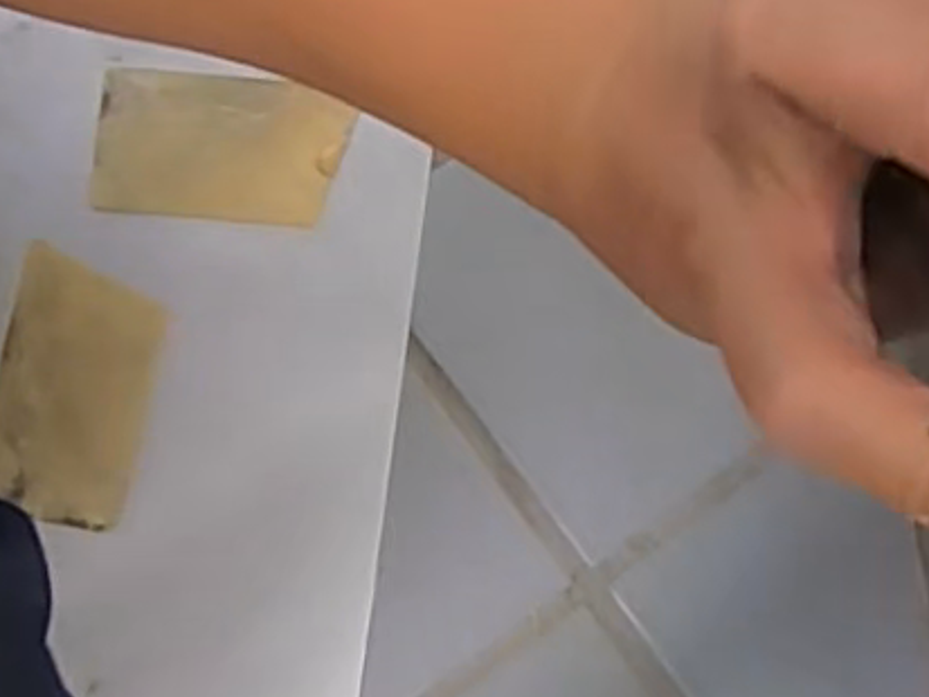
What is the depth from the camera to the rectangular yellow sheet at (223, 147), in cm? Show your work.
Edges: (96, 135), (343, 157)
Physical size across the view ~ 12.2 cm
Size in the image = sqrt((343 - 96)**2 + (157 - 135)**2) = 248 px
Focal length ~ 1260 px
Distance = focal length * physical size / size in the image = 1260 * 12.2 / 248 = 62.0 cm
